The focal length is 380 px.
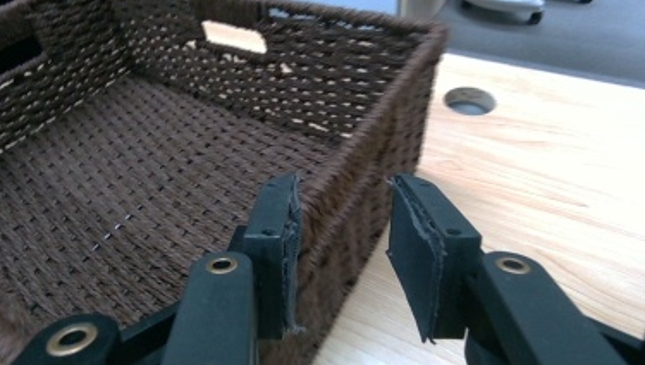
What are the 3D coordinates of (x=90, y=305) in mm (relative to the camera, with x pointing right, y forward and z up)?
(-154, 243, -82)

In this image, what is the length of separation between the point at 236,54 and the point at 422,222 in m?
0.302

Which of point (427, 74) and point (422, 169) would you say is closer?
point (427, 74)

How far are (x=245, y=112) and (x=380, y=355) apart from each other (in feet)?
0.844

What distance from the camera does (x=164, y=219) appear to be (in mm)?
292

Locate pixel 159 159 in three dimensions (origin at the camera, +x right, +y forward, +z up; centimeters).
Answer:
(-15.0, 34.0, 2.1)

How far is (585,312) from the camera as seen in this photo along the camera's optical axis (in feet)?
0.745

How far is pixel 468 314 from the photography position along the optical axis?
0.073 metres

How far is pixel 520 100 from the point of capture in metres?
0.374

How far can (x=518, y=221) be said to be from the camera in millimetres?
275

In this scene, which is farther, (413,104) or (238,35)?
(238,35)

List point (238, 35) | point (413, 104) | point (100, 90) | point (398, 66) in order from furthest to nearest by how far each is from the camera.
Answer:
point (238, 35) → point (100, 90) → point (398, 66) → point (413, 104)

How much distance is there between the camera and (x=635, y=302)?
9.02 inches

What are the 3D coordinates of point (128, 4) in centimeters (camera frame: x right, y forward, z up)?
(-19.9, 37.4, 18.2)

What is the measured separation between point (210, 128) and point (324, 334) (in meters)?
0.231

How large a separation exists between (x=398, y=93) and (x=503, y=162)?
0.172 metres

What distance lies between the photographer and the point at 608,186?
11.47 inches

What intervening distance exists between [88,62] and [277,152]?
24.3 cm

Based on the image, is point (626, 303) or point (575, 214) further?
point (575, 214)

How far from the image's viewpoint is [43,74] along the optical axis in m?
0.363

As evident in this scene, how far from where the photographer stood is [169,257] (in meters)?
0.266

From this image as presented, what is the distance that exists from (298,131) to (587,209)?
0.238 metres

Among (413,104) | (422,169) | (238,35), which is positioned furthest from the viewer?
(238,35)
